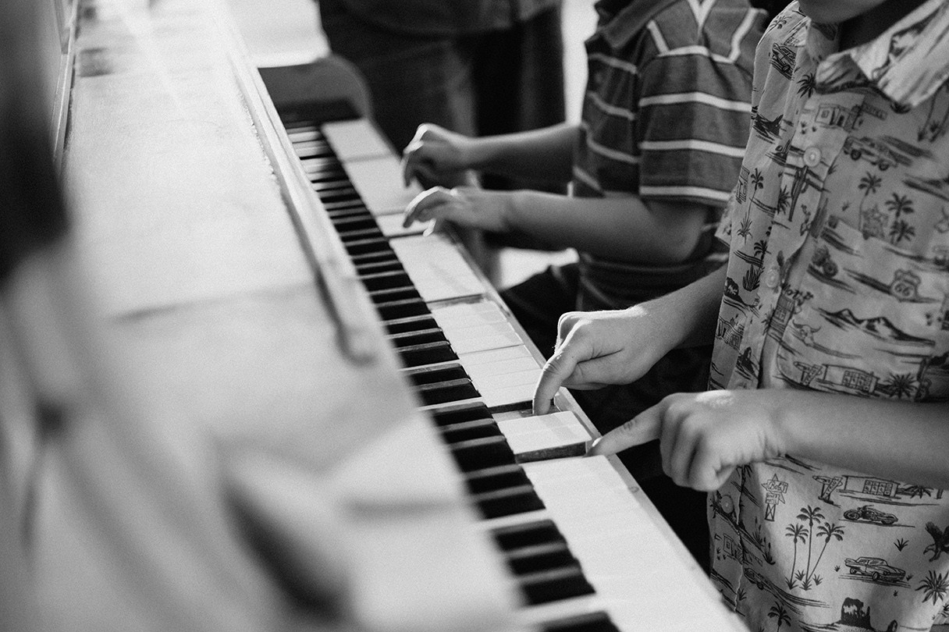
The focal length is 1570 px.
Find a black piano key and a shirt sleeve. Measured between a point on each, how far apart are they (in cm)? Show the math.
Black piano key: pixel (579, 630), depth ~ 94.1 cm
Shirt sleeve: pixel (695, 120), depth ~ 142.4 cm
Difference across the image ~ 39.7 cm
Depth difference = 142.4 - 94.1 = 48.3 cm
Total distance = sqrt(difference across the image**2 + depth difference**2) = sqrt(39.7**2 + 48.3**2) = 62.5 cm
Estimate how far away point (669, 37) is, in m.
1.439
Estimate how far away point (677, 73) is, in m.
1.433
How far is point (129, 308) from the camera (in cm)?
89.8
